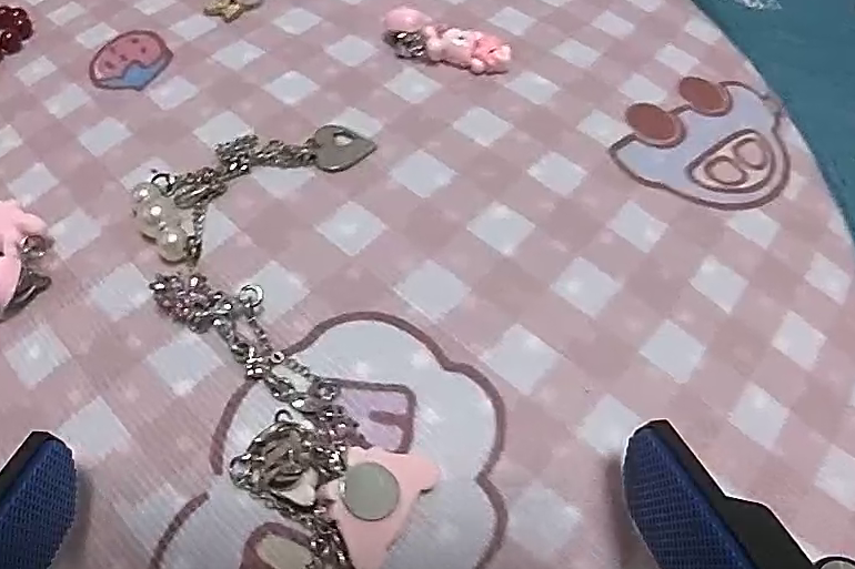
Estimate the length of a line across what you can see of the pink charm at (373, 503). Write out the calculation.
Actual span ≈ 1.4 cm
Edge pixels: (336, 480), (405, 524)
Span in the image = √((405 - 336)² + (524 - 480)²) = 82 px
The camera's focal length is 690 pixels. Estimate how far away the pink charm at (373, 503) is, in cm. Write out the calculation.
Distance from the camera = focal length · actual span / span in the image = 690 · 1.4 / 82 = 11.8 cm
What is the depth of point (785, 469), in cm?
11.2
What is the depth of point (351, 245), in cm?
15.1
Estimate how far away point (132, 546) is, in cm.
11.1
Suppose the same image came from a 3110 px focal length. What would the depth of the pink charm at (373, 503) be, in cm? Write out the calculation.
Distance from the camera = focal length · actual span / span in the image = 3110 · 1.4 / 82 = 53.1 cm
